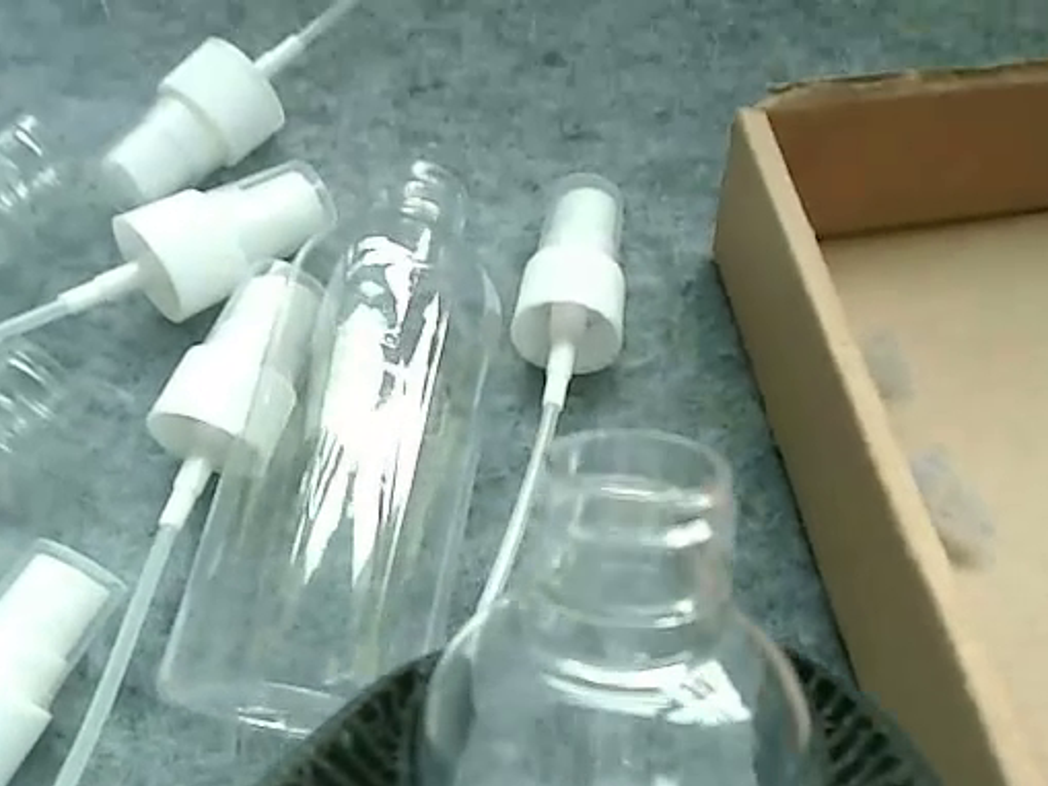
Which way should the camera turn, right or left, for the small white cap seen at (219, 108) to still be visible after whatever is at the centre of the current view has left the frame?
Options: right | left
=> left
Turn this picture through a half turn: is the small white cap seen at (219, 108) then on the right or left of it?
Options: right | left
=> right
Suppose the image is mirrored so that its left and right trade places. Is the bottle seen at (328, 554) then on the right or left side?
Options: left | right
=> right
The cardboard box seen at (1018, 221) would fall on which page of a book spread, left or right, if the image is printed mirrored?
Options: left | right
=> left
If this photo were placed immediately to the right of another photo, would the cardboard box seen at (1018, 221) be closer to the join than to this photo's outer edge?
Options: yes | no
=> no
